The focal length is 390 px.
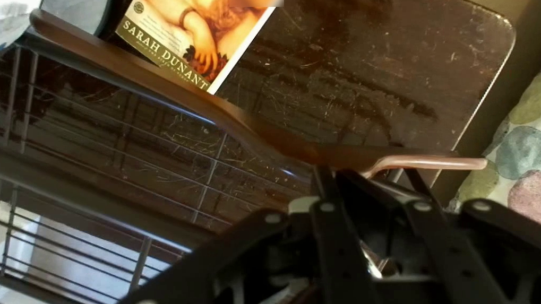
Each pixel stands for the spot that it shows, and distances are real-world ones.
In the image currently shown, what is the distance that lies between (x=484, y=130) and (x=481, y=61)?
0.85 metres

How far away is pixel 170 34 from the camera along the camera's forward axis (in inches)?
17.75

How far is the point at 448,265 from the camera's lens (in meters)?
0.09

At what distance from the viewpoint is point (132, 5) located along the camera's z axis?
0.45 m

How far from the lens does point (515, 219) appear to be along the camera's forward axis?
0.381 ft

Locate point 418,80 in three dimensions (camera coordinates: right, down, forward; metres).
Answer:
(0.177, -0.086, 0.466)

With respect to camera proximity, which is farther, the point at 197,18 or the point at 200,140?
the point at 200,140

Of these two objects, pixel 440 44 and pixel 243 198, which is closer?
pixel 440 44

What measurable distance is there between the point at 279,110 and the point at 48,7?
0.28 m

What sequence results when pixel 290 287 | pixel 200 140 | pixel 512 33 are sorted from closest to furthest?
pixel 290 287 < pixel 512 33 < pixel 200 140

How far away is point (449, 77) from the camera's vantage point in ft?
1.51

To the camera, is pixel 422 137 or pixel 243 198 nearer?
pixel 422 137

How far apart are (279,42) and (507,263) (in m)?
0.40

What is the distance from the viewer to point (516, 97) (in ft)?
3.96

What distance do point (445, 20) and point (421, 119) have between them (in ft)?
0.39

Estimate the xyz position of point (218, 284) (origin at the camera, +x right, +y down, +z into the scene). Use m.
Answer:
(-0.012, 0.032, 0.094)

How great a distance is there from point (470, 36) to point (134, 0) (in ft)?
1.26

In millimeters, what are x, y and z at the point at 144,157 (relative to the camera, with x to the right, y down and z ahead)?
(-177, 8, 547)

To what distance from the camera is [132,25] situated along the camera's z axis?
1.485 feet

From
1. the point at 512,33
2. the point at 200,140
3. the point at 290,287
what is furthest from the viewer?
the point at 200,140

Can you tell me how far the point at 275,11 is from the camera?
45.3 centimetres

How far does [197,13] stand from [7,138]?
355mm

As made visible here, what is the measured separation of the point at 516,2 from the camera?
1.12 metres
